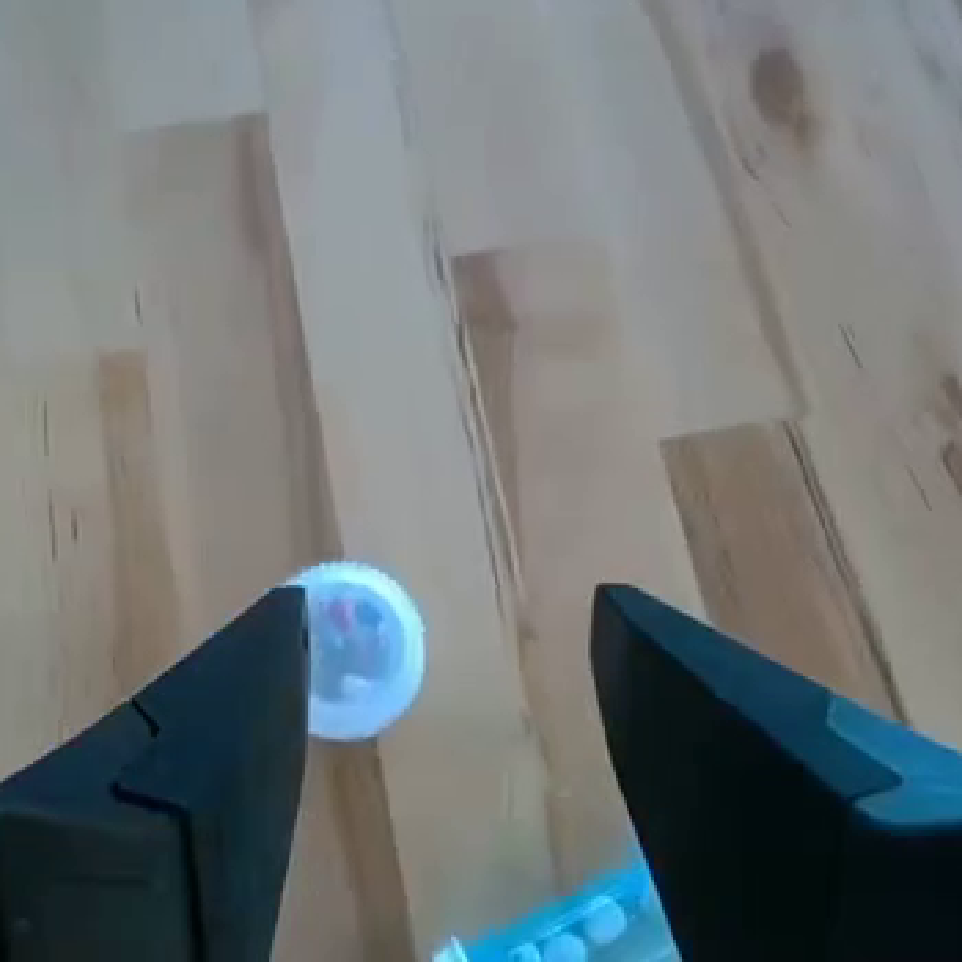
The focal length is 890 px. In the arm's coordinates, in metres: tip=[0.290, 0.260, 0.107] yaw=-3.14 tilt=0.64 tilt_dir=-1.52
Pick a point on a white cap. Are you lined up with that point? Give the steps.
White cap: at (361, 647)
Going straight down, the gripper lands at: (442, 670)
Error right in the picture ≈ -0.019 m
Error up in the picture ≈ 0.005 m
Picture right, in the arm's axes = (cos(yaw), sin(yaw)) = (cos(-3.14), sin(-3.14)) = (-1.000, -0.002)
Picture up, in the arm's axes = (-sin(yaw), cos(yaw)) = (0.002, -1.000)
Move = error right × picture right + error up × picture up = -0.019 × (-1.000, -0.002) + 0.005 × (0.002, -1.000) = (0.019, -0.005) m
Goal = tip + move = (0.290, 0.260) + (0.019, -0.005) = (0.309, 0.255) m
Length of the move = √(0.019² + (-0.005)²) = 0.01965 m
Lined up (within 0.02 m)? 0.01965 < 0.02, so yes
